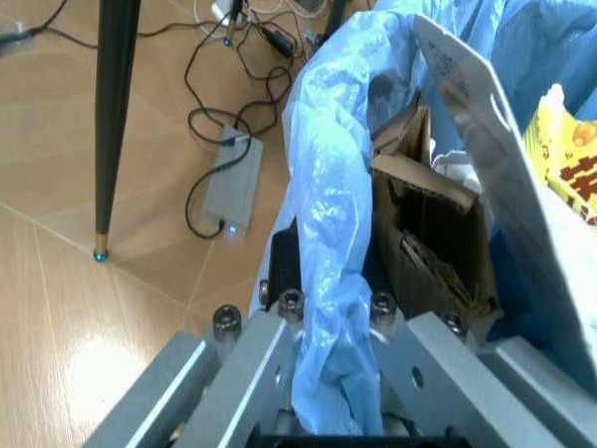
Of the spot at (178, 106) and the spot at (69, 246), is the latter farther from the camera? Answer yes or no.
No
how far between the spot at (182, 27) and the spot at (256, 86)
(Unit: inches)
12.2 inches
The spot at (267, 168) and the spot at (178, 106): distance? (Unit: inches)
12.7 inches
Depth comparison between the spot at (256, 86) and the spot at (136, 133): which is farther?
The spot at (256, 86)
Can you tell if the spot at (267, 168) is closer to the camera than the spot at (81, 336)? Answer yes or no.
No
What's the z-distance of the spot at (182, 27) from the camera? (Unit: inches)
45.6 inches
